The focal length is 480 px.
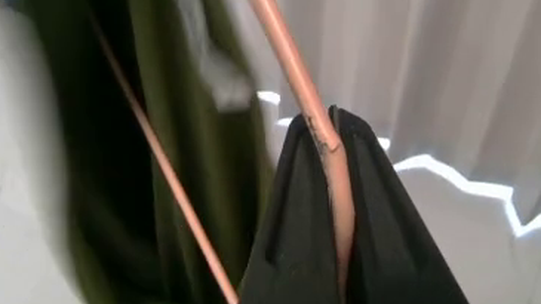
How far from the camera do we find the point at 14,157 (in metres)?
1.582

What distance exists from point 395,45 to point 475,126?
326mm

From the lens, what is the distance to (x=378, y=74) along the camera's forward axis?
4.690 ft

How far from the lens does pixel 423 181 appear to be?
149.8 cm

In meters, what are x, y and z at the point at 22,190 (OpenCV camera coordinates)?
(-0.748, 0.116, 1.485)

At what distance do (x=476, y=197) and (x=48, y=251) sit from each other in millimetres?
1233

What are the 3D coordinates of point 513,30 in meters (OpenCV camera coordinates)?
(0.579, -0.289, 1.114)

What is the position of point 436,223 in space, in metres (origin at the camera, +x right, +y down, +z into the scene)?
(0.482, 0.206, 1.387)

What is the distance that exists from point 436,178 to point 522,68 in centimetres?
46.1

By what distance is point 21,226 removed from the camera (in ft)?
4.531

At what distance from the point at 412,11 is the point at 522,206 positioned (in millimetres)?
650

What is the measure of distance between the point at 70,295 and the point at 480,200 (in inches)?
46.25

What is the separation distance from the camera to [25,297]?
1.219m

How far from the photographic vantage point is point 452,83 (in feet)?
4.310

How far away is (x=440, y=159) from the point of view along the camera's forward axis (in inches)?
59.22

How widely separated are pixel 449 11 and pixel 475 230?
625mm

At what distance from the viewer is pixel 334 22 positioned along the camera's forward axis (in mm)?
1411

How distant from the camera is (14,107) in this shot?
176.2cm
